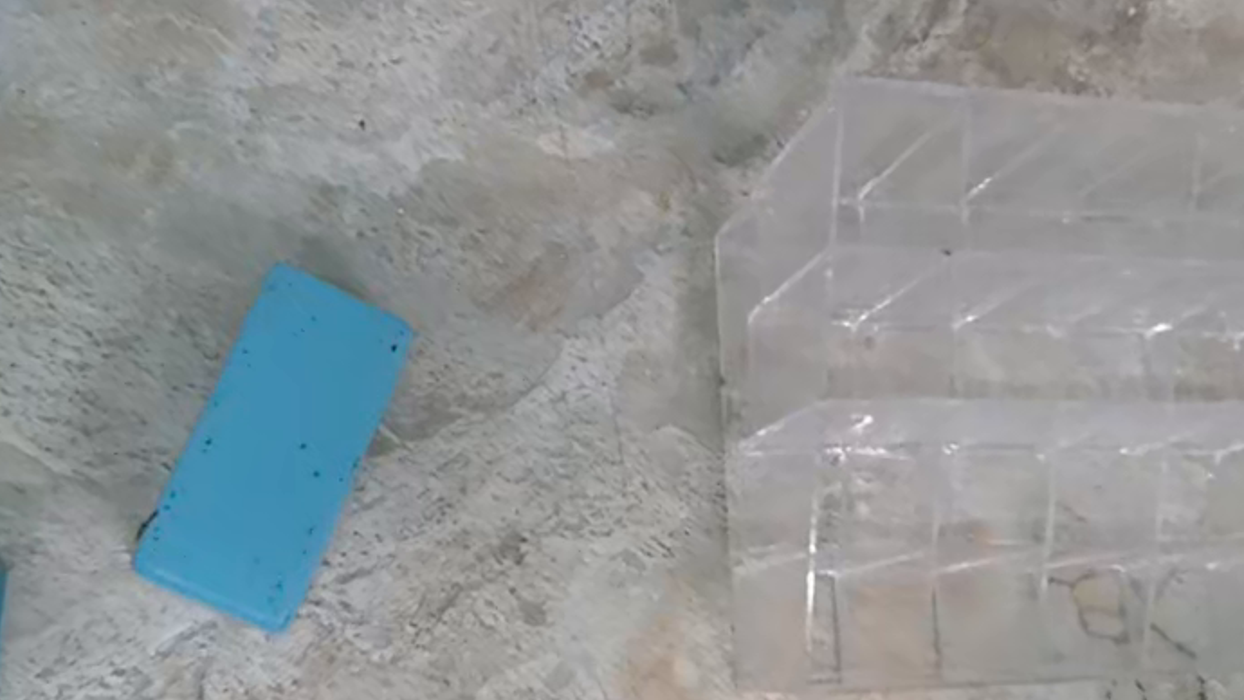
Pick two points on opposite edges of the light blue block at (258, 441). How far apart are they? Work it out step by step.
Physical size ≈ 2.8 cm
Edges: (203, 415), (351, 485)
Size in the image = √((351 − 203)² + (485 − 415)²) = 164 px
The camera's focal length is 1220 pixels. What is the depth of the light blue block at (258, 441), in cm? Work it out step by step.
Distance = focal length × physical size ÷ size in the image = 1220 × 2.8 ÷ 164 = 20.8 cm
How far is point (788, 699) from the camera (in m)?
0.258
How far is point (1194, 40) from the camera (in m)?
0.320
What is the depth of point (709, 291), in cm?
27.1
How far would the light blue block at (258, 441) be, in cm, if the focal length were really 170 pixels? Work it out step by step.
Distance = focal length × physical size ÷ size in the image = 170 × 2.8 ÷ 164 = 2.9 cm
